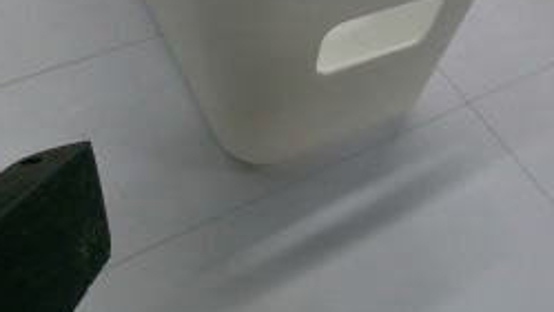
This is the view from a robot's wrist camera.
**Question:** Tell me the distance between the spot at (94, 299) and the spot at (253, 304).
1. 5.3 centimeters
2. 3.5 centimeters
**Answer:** 1

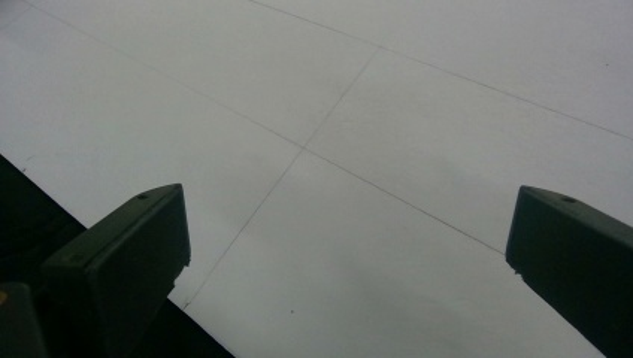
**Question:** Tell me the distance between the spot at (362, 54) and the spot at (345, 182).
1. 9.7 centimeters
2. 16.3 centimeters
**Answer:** 1

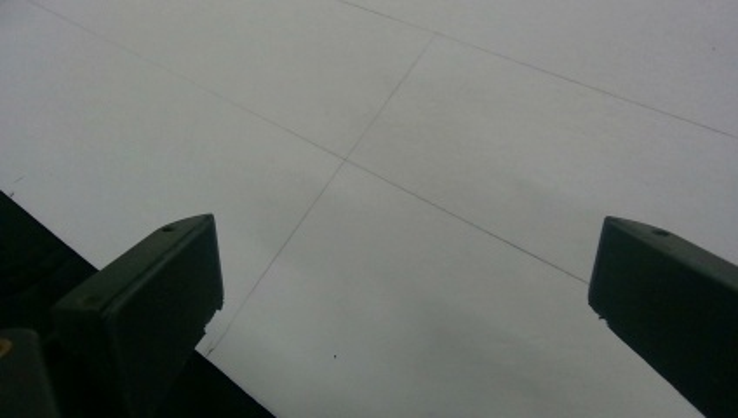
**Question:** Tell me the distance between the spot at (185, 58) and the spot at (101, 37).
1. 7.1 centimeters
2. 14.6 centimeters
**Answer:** 1

